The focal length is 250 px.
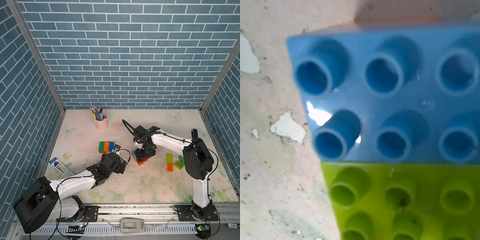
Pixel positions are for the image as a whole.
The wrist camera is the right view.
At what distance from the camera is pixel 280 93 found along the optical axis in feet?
0.41

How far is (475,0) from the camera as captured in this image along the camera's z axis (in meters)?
0.08

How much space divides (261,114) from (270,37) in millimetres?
36

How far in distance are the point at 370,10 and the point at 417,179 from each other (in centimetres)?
6.1

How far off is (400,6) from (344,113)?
0.05 metres

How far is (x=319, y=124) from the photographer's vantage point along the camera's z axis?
0.238ft

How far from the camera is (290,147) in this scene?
0.14 meters

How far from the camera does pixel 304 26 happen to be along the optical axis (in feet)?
0.35

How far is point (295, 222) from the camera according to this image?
0.16m

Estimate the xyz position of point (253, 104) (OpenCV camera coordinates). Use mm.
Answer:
(-46, -7, 134)

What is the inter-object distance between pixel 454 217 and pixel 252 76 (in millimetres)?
103

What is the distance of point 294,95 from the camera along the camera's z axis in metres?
0.12

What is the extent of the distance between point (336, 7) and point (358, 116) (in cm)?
5.1

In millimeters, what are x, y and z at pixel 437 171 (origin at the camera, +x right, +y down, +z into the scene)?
(21, 13, 63)

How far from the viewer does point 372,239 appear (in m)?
0.08

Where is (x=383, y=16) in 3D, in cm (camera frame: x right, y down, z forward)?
(0.9, -3.5, 9.4)

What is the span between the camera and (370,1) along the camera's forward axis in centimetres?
9.3
